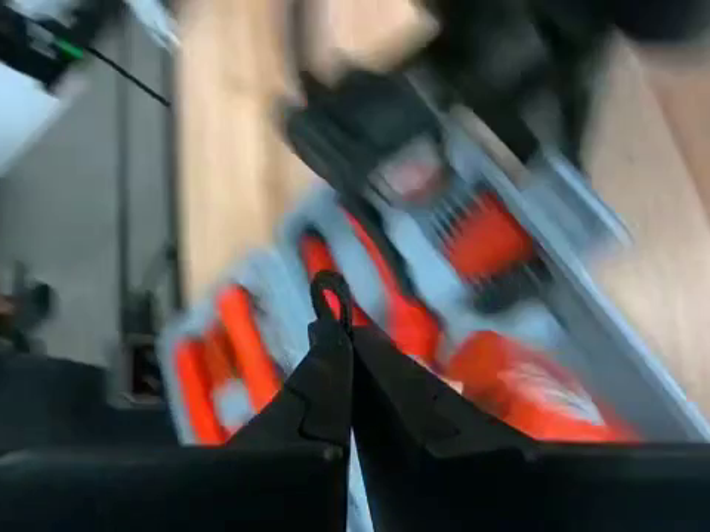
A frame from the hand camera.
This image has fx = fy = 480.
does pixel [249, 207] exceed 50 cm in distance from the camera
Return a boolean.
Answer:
false
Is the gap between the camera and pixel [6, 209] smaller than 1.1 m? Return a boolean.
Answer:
false
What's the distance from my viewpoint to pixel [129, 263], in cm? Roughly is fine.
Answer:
It's about 175 cm away.
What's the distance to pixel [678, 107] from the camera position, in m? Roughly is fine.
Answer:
Close to 0.20 m.
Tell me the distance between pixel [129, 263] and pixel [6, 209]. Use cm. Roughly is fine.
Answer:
Roughly 165 cm.
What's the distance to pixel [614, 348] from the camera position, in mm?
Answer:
194 mm.
